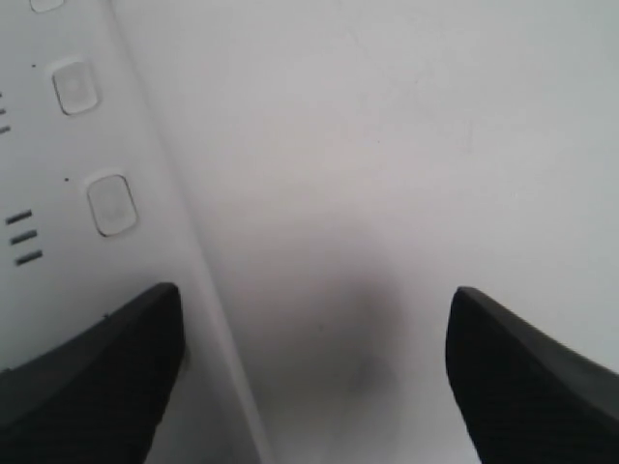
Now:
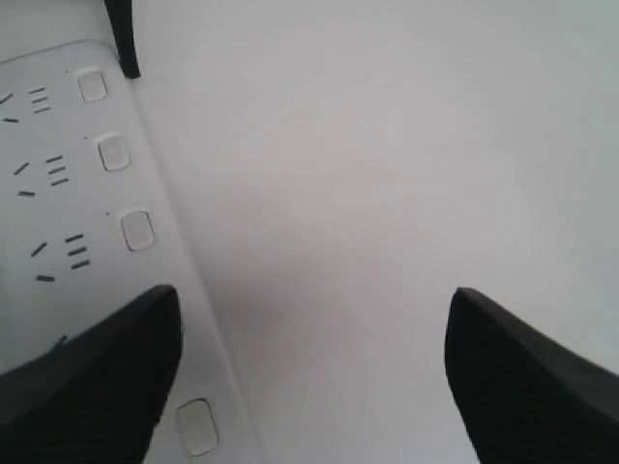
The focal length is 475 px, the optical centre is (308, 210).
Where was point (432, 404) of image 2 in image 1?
hidden
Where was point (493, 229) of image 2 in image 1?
out of view
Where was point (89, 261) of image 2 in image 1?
[41, 252]
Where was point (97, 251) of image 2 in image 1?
[52, 237]
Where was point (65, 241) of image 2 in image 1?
[6, 222]
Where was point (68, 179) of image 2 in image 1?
[10, 127]
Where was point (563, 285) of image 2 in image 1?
out of view
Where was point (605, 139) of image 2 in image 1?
out of view
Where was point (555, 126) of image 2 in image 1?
out of view
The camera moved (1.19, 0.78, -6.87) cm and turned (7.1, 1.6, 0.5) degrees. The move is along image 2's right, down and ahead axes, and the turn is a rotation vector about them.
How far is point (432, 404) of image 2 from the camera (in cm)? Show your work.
Same point in image 1: hidden, so can't triangulate
Depth by eye ≈ 20.4 cm
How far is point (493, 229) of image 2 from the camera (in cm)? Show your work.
Same point in image 1: out of view, so can't triangulate
Depth by eye ≈ 23.8 cm
